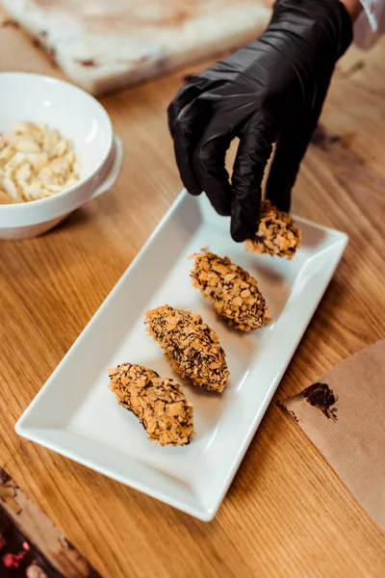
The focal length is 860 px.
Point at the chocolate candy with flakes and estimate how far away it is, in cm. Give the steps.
Pixel: (190, 346)
Endpoints: (155, 309), (225, 385)
Size in pixels = √((225 - 155)² + (385 - 309)²) = 103 px
Actual size ≈ 7.3 cm
Distance from the camera = focal length × actual size / size in pixels = 860 × 7.3 / 103 = 61.0 cm
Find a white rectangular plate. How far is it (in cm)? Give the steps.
Pixel: (123, 338)
Endpoints: (91, 465), (302, 220)
Size in pixels = √((302 - 91)² + (465 - 220)²) = 323 px
Actual size ≈ 23.2 cm
Distance from the camera = focal length × actual size / size in pixels = 860 × 23.2 / 323 = 61.8 cm
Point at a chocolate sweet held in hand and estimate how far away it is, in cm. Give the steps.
Pixel: (274, 233)
Endpoints: (265, 200), (281, 256)
Size in pixels = √((281 - 265)² + (256 - 200)²) = 58 px
Actual size ≈ 4.5 cm
Distance from the camera = focal length × actual size / size in pixels = 860 × 4.5 / 58 = 66.7 cm
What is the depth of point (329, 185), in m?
0.777
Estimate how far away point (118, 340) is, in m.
0.636
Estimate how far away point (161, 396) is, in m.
0.578
